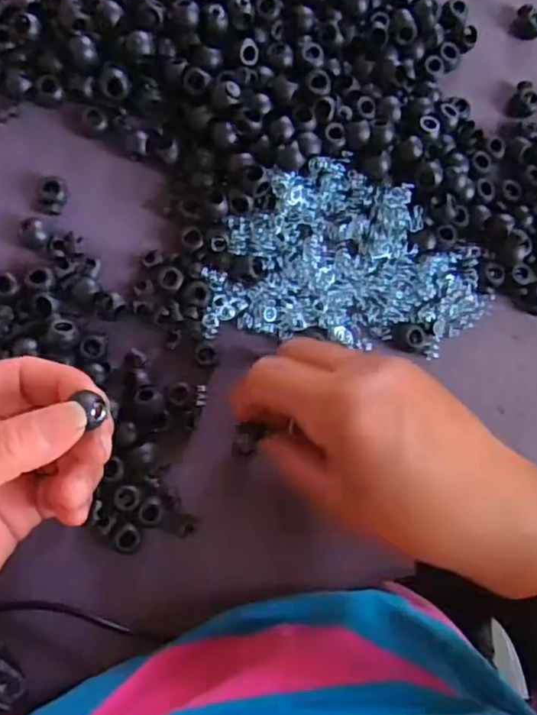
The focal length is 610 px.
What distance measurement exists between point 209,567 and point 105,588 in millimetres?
52

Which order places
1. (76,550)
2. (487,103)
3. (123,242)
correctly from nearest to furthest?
(76,550), (123,242), (487,103)

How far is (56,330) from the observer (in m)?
0.291

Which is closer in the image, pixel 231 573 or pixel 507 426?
pixel 231 573

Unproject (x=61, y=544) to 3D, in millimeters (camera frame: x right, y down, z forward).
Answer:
(-101, 91, 296)

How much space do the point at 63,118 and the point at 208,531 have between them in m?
0.232

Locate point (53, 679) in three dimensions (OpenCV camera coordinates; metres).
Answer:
(-0.101, 0.151, 0.282)

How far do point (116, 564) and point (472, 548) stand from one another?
0.570ft

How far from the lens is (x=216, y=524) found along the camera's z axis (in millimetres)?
314

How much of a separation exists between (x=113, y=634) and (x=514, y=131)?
1.172 ft

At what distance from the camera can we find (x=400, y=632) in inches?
11.81

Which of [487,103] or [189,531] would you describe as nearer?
[189,531]

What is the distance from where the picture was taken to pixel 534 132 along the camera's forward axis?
0.358 metres

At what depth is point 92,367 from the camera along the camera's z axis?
11.87 inches

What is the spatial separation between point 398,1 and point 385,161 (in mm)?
102

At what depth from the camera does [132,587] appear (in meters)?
0.303

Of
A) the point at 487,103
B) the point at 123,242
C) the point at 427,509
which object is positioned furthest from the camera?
the point at 487,103

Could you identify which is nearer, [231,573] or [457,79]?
[231,573]

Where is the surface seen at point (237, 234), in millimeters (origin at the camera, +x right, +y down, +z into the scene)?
(-16, -64, 320)

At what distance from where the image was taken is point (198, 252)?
318 millimetres

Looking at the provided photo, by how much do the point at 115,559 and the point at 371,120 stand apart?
0.264 metres

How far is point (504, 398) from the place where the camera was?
0.352 m

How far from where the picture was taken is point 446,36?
35.4 centimetres
